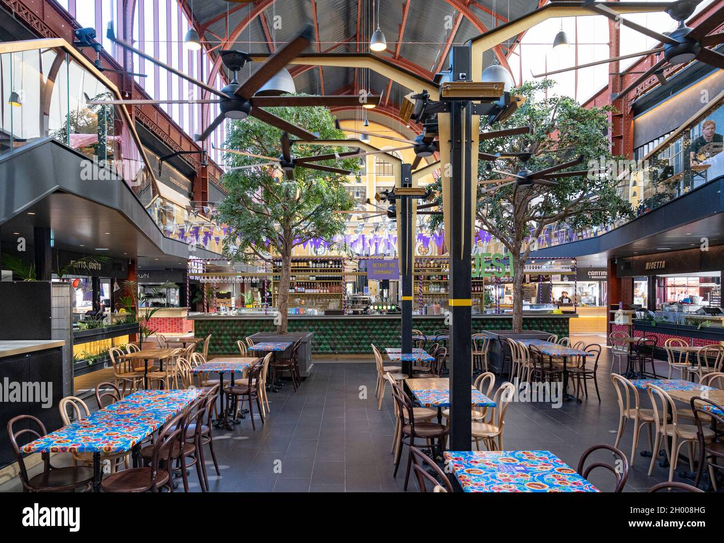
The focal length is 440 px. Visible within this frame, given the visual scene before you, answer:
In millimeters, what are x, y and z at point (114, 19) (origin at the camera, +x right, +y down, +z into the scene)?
(-6635, -6740, 11784)

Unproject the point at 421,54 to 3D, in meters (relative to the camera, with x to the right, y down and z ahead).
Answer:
(2.59, -9.43, 19.12)

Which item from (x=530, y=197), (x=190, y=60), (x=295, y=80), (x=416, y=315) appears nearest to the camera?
(x=530, y=197)

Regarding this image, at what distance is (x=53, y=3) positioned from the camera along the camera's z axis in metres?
8.94

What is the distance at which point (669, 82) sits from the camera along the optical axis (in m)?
13.0

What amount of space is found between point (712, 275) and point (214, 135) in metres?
22.3

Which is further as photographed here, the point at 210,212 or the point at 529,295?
the point at 529,295

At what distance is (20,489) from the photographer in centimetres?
391

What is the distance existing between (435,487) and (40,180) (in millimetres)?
4948

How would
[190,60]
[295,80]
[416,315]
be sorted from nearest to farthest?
[416,315], [190,60], [295,80]

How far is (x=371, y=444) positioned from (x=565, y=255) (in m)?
12.5

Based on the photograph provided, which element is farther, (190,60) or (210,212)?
(190,60)

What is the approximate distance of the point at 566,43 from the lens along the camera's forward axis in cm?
788

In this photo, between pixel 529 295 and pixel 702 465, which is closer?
pixel 702 465

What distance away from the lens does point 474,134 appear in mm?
3680

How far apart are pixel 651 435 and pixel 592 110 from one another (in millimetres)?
6381

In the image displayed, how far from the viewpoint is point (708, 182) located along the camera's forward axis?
684cm

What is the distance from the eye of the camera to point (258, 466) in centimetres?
437

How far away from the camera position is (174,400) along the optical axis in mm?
4046

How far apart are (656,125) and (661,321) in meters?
6.79

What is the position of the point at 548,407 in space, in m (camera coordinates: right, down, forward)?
(2.80, 2.03, 6.57)

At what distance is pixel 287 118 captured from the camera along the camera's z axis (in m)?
8.60

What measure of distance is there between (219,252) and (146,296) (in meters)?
5.16
